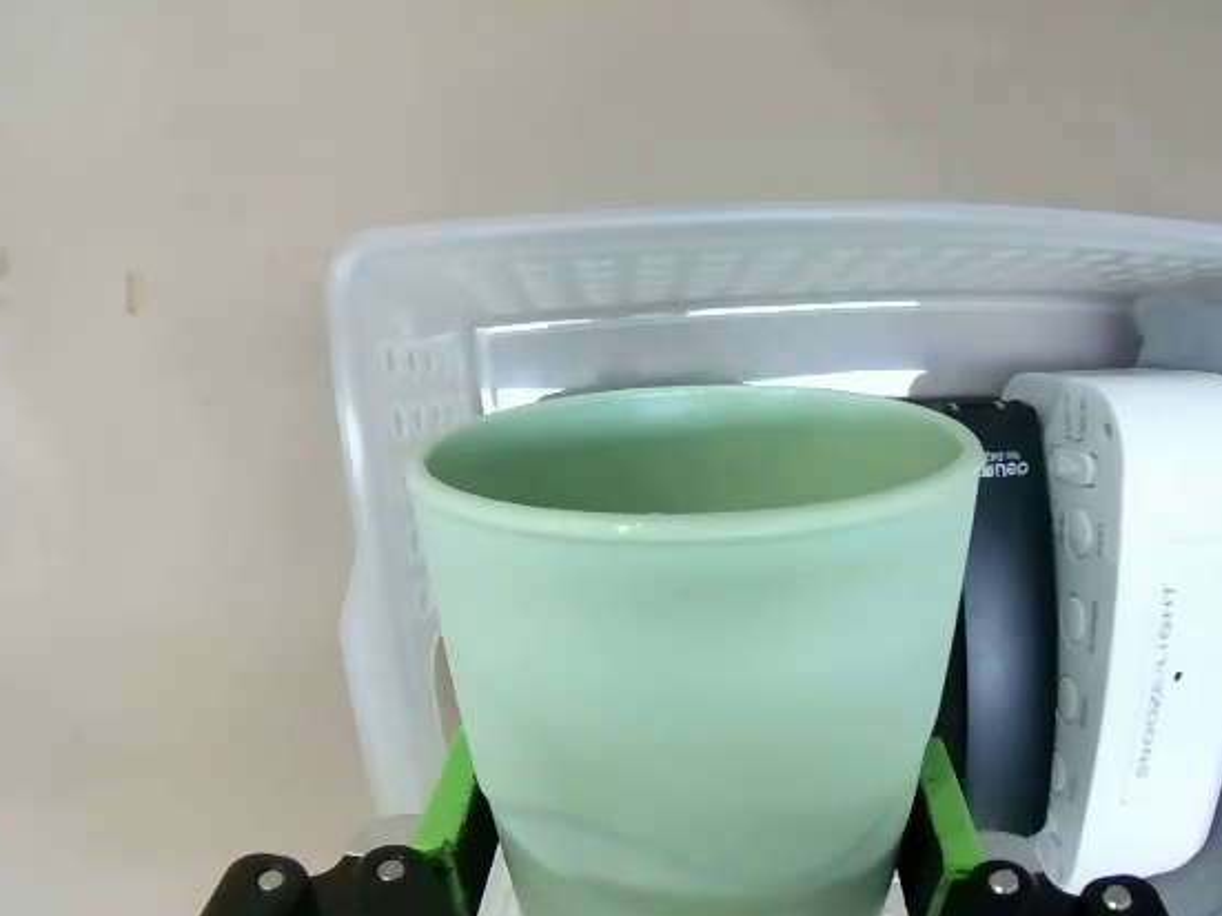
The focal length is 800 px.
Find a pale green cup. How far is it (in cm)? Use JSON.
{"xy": [695, 584], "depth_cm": 7.5}
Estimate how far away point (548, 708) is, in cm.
8.6
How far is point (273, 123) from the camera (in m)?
0.193
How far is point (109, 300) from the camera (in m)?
0.199
